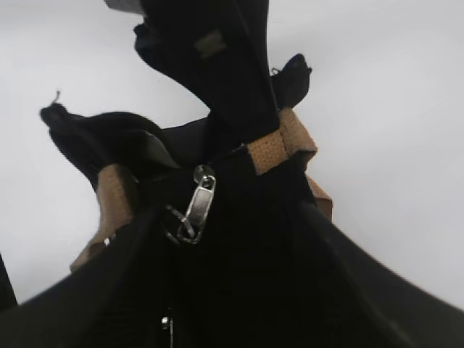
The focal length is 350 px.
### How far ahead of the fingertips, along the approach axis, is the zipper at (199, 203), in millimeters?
27

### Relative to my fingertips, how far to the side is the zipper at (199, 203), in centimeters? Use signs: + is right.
-1.2

